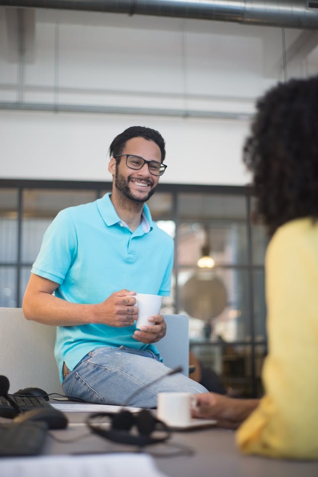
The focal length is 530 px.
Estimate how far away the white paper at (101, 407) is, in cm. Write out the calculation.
Opposite edges: (53, 407), (141, 409)
True span across the line of sight ≈ 23.4 cm
Span in the image = √((141 − 53)² + (409 − 407)²) = 88 px
Distance from the camera = focal length × true span / span in the image = 530 × 23.4 / 88 = 140.9 cm
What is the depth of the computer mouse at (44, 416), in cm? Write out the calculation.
Opposite edges: (17, 416), (67, 426)
True span across the line of sight ≈ 9.7 cm
Span in the image = √((67 − 17)² + (426 − 416)²) = 51 px
Distance from the camera = focal length × true span / span in the image = 530 × 9.7 / 51 = 100.8 cm
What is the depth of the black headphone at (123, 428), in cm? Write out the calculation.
Opposite edges: (88, 428), (169, 428)
True span across the line of sight ≈ 13.5 cm
Span in the image = 169 − 88 = 81 px
Distance from the camera = focal length × true span / span in the image = 530 × 13.5 / 81 = 88.3 cm
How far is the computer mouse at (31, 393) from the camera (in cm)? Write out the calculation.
Opposite edges: (14, 393), (49, 399)
True span across the line of sight ≈ 10.0 cm
Span in the image = √((49 − 14)² + (399 − 393)²) = 36 px
Distance from the camera = focal length × true span / span in the image = 530 × 10.0 / 36 = 147.2 cm
